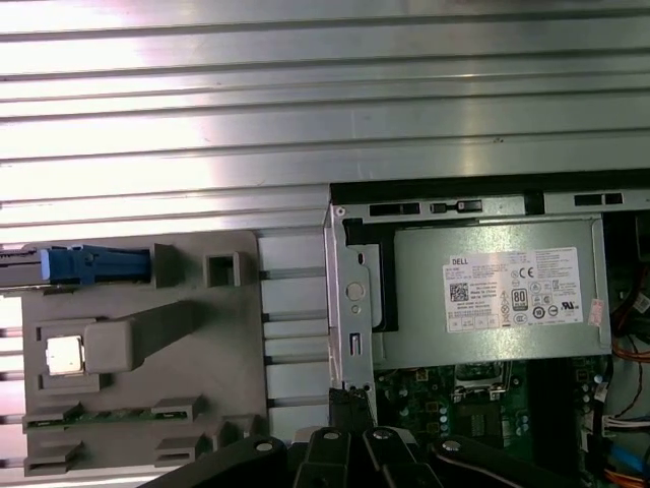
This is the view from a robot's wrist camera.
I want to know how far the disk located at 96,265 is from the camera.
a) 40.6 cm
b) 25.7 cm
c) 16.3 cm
b

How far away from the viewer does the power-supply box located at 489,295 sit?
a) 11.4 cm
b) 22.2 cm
b

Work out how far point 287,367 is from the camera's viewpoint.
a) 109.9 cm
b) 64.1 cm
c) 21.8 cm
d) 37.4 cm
d

